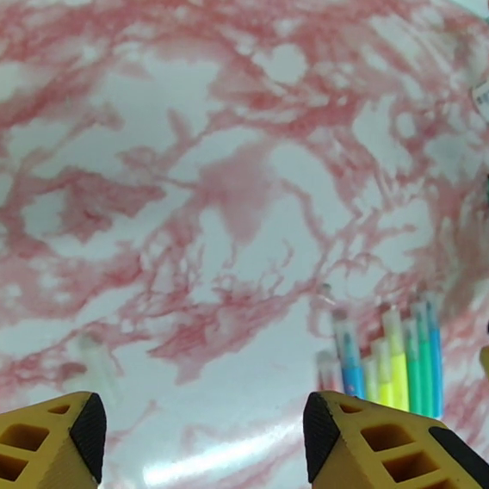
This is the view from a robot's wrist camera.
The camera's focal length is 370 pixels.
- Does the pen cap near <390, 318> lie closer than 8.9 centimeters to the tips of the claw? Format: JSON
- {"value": false}
